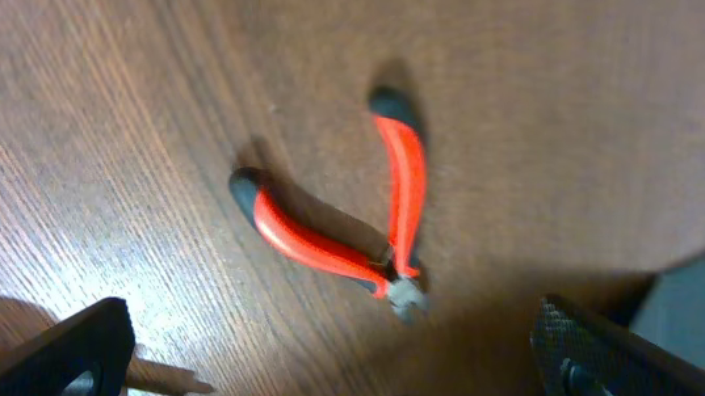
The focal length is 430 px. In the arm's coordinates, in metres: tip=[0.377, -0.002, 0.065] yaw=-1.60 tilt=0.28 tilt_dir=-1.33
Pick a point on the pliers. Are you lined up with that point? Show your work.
Pliers: pixel (298, 241)
Going straight down, the gripper lands at: (281, 184)
Offset right in the picture ≈ 0.004 m
Offset up in the picture ≈ -0.018 m
Picture right, in the arm's axes = (cos(yaw), sin(yaw)) = (cos(-1.60), sin(-1.60)) = (-0.029, -1.000)
Picture up, in the arm's axes = (-sin(yaw), cos(yaw)) = (1.000, -0.029)
Move = offset right × picture right + offset up × picture up = 0.004 × (-0.029, -1.000) + (-0.018) × (1.000, -0.029) = (-0.018, -0.003) m
Goal = tip + move = (0.377, -0.002) + (-0.018, -0.003) = (0.359, -0.005) m
Distance to move = √((-0.018)² + (-0.003)²) = 0.018 m
Lined up (within 0.02 m)? 0.018 < 0.02, so yes
